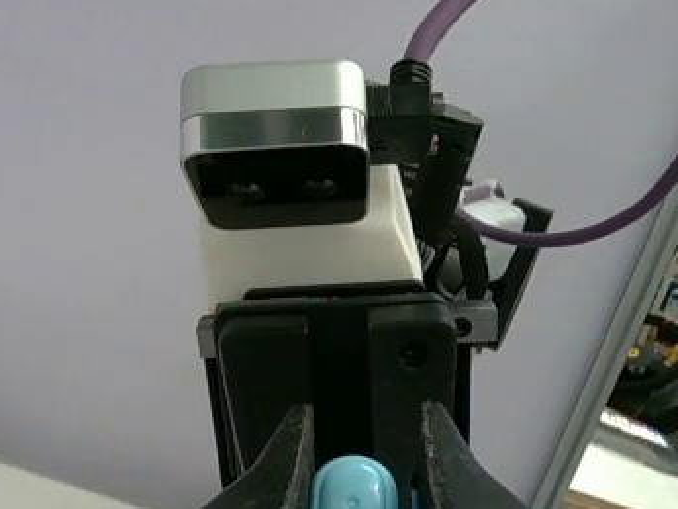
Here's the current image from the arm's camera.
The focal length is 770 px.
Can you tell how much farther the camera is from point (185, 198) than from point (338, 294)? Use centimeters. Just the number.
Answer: 65.4
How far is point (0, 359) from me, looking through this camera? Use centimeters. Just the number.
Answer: 88.4
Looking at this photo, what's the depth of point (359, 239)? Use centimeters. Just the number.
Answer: 19.7
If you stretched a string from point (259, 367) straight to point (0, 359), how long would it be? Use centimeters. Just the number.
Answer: 79.5
